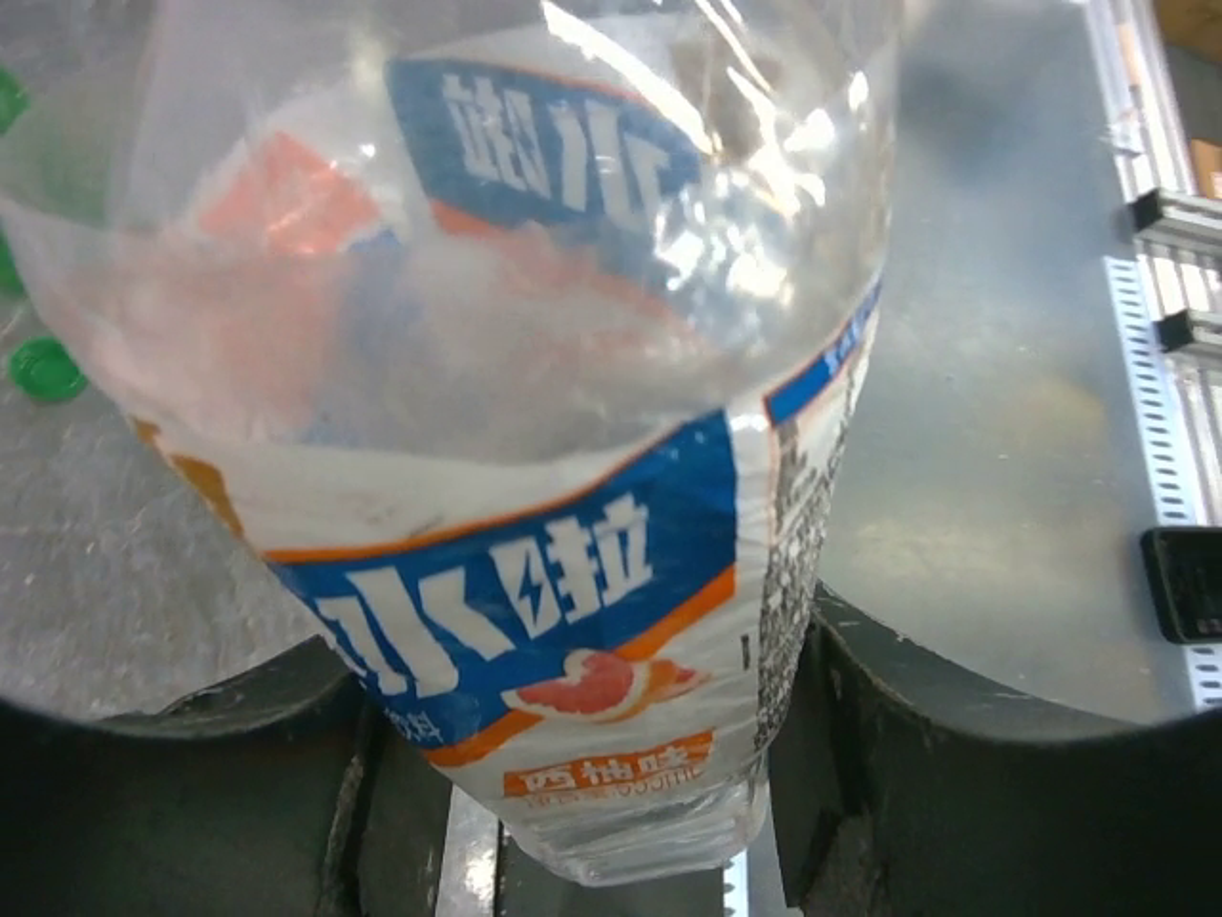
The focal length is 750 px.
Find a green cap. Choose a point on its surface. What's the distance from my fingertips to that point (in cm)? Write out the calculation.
Where the fingertips would meet: pixel (612, 559), depth ≈ 14.9 cm
Green cap: pixel (44, 371), depth ≈ 35.6 cm
Forward = object depth − fingertip depth = 35.6 − 14.9 = 20.7 cm
Right of the fingertips ≈ -27.6 cm
Down from the fingertips ≈ -6.2 cm
Total distance = √(forward² + right² + down²) = √(20.7² + (-27.6)² + (-6.2)²) = 35.1 cm
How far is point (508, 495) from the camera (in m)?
0.061
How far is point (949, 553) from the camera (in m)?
0.479
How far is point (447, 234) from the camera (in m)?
0.063
